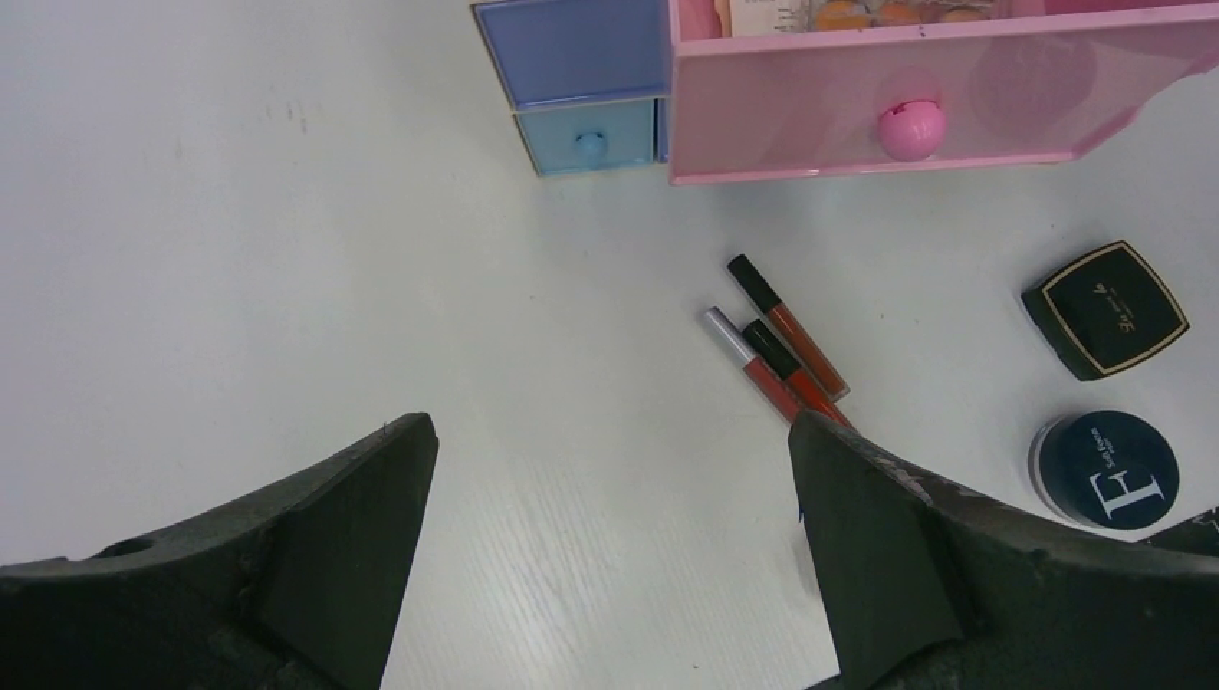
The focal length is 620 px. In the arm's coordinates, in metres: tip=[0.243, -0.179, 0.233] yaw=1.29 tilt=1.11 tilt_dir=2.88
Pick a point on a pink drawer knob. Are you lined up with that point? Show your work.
Pink drawer knob: at (912, 122)
Where the gripper would land if it went straight down: (635, 462)
Error right in the image ~ 0.087 m
Error up in the image ~ 0.087 m
Image right, in the arm's axes = (cos(yaw), sin(yaw)) = (cos(1.29), sin(1.29)) = (0.277, 0.961)
Image up, in the arm's axes = (-sin(yaw), cos(yaw)) = (-0.961, 0.277)
Move = error right * image right + error up * image up = 0.087 * (0.277, 0.961) + 0.087 * (-0.961, 0.277) = (-0.060, 0.108) m
New position = tip + move = (0.243, -0.179) + (-0.060, 0.108) = (0.183, -0.071) m
Length of the move = sqrt((-0.060)**2 + 0.108**2) = 0.124 m
Lined up (within 0.02 m)? 0.124 >= 0.02, so no
